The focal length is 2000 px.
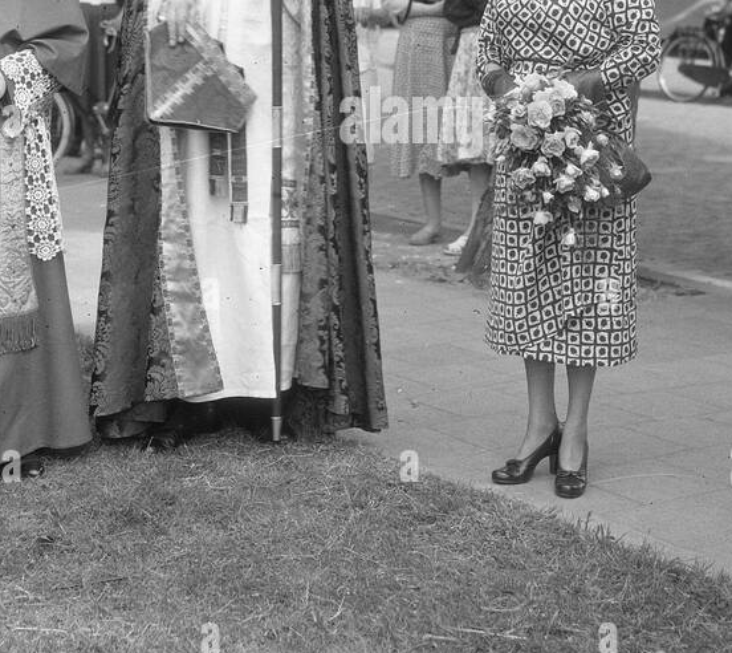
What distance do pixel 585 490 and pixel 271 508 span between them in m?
0.95

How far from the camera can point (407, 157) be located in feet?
37.4

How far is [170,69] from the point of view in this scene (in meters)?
6.48

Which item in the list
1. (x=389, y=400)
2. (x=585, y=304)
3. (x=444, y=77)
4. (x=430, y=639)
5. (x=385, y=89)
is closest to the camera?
(x=430, y=639)

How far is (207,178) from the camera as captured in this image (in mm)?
6636

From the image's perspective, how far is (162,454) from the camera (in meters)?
6.59

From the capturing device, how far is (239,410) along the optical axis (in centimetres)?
686

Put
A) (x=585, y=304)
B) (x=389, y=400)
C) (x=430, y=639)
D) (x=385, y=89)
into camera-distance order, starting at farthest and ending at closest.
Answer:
(x=385, y=89) > (x=389, y=400) > (x=585, y=304) > (x=430, y=639)

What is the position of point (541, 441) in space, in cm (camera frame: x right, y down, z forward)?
(55, 35, 625)

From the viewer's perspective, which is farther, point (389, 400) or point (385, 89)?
point (385, 89)

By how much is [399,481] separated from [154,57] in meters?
1.60

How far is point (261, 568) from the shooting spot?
17.6 feet

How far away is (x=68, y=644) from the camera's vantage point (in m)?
4.82

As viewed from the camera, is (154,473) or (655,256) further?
(655,256)

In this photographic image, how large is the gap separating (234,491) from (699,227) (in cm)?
671

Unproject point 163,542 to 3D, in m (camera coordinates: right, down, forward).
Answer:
(-0.56, 0.59, 5.61)

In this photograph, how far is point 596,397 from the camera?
738 centimetres

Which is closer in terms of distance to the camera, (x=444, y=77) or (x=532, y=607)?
(x=532, y=607)

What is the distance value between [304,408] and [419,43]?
4496 mm

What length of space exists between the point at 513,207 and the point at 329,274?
2.92 feet

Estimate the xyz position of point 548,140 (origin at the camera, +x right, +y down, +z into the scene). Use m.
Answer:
(0.52, -0.53, 5.72)

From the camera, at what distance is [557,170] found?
19.0 ft

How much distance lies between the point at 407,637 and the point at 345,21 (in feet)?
8.26
